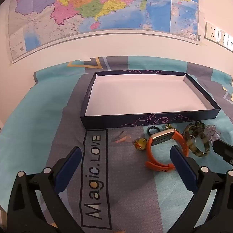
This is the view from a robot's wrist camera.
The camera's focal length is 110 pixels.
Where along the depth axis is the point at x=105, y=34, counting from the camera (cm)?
31.8 centimeters

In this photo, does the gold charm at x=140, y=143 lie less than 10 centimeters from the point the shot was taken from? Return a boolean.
False

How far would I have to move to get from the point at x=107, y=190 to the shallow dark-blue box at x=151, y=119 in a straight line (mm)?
131 millimeters

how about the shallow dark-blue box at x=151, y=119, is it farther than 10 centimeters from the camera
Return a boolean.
True

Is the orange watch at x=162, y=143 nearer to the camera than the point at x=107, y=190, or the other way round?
The point at x=107, y=190

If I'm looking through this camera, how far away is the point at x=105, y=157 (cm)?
15.5 centimeters

